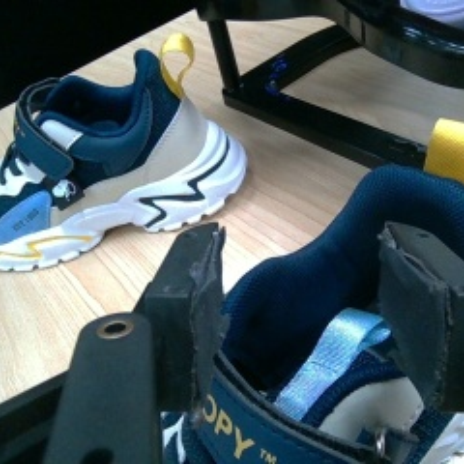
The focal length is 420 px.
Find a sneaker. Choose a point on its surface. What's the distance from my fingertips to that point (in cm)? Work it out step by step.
Where the fingertips would meet: at (299, 256), depth ≈ 11.2 cm
Sneaker: at (120, 159), depth ≈ 24.9 cm
Forward = object depth - fingertip depth = 24.9 - 11.2 = 13.7 cm
Right of the fingertips ≈ -9.5 cm
Down from the fingertips ≈ -4.9 cm
Straight-line distance = sqrt(forward^2 + right^2 + down^2) = sqrt(13.7^2 + (-9.5)^2 + (-4.9)^2) = 17.4 cm
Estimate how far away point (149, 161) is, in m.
0.259
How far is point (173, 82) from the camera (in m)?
0.252
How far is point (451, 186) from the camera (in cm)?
12.4
